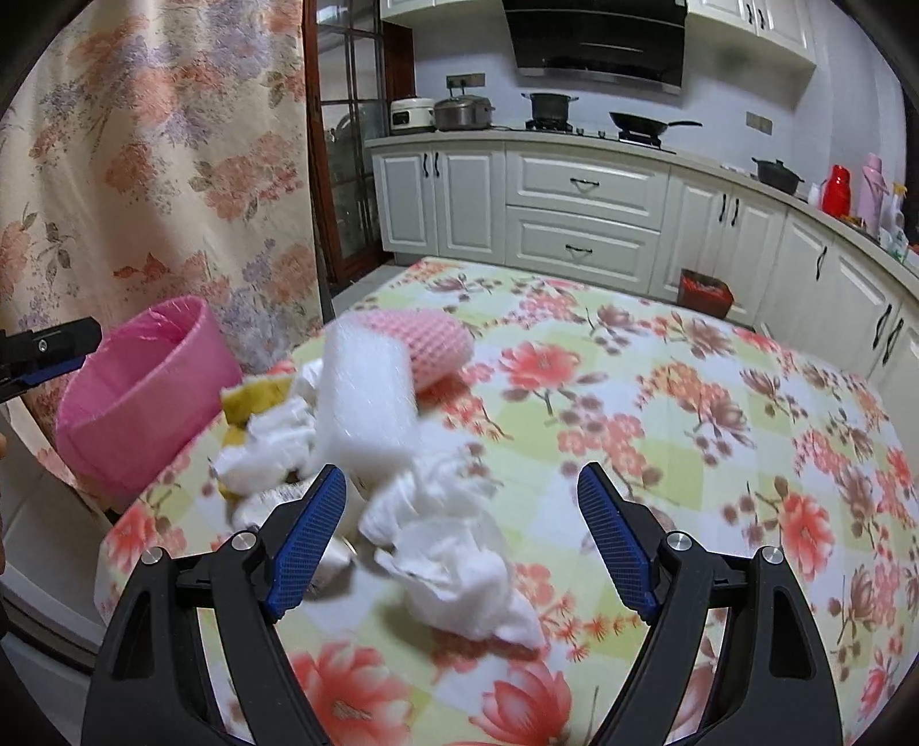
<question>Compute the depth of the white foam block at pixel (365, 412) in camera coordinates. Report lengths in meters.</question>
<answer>About 0.180 meters.</answer>
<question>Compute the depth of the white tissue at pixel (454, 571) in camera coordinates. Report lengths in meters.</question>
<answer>About 0.138 meters.</answer>
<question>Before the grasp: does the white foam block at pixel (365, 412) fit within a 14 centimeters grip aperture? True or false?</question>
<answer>True</answer>
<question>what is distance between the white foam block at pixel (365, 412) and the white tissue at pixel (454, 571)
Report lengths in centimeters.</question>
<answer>~9.1 centimeters</answer>
